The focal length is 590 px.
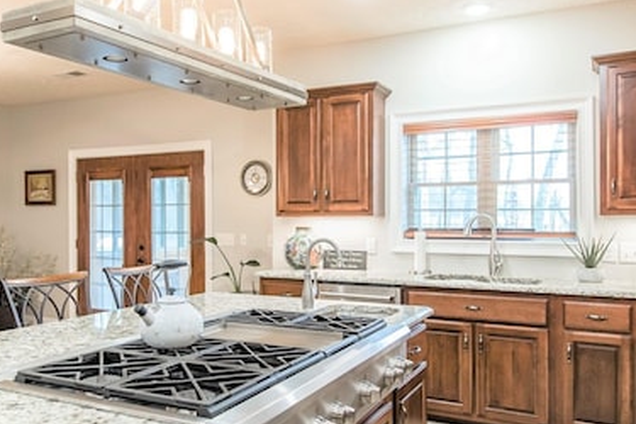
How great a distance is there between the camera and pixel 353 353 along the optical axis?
1796mm

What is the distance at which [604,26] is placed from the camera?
4005 millimetres

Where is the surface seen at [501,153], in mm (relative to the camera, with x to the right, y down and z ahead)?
(1311, -420, 4333)

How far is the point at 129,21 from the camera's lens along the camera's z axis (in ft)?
4.64

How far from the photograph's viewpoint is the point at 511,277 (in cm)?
414

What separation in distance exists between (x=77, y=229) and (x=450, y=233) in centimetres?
433

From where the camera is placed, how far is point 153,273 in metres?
2.82

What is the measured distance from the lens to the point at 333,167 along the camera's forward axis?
440 cm

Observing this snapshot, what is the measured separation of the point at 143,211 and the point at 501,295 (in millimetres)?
3992

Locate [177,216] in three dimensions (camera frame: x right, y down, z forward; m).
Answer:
(-1.46, 0.04, 6.04)

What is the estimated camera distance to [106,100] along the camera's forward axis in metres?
6.45

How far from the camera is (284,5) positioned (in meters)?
3.95

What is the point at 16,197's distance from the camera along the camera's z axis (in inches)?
276

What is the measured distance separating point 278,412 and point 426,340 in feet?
8.61

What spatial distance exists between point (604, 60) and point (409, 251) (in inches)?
70.8

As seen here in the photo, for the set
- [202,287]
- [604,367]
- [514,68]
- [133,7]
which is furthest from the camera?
[202,287]

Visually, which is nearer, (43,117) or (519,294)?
(519,294)

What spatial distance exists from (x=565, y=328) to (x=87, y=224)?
5117 millimetres

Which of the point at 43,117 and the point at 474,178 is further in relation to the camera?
the point at 43,117

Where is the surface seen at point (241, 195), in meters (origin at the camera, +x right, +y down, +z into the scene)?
(-0.74, -0.15, 5.65)

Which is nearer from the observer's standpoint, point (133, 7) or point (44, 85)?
point (133, 7)

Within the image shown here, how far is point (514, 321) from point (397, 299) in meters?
0.71

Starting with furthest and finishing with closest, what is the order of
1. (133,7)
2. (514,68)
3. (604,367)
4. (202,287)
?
1. (202,287)
2. (514,68)
3. (604,367)
4. (133,7)
